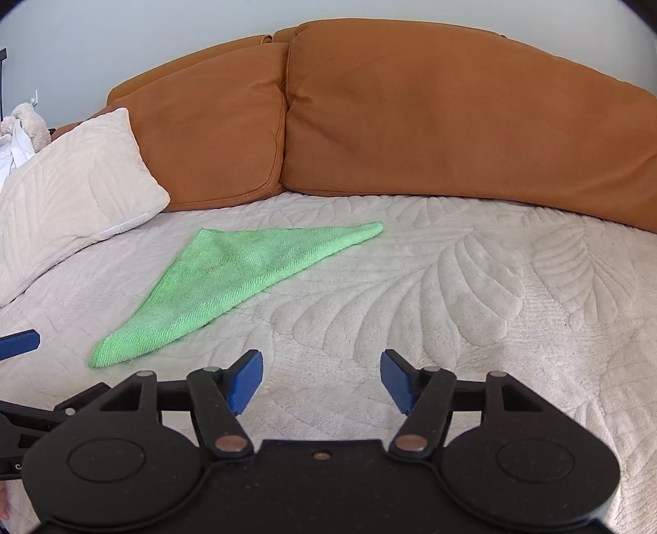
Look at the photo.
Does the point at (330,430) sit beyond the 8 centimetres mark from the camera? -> yes
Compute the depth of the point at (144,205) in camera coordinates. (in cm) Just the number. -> 43.1
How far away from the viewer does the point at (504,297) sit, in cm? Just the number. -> 22.5
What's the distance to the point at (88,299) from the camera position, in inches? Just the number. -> 11.5
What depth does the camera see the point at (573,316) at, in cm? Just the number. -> 20.1
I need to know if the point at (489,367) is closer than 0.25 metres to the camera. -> yes
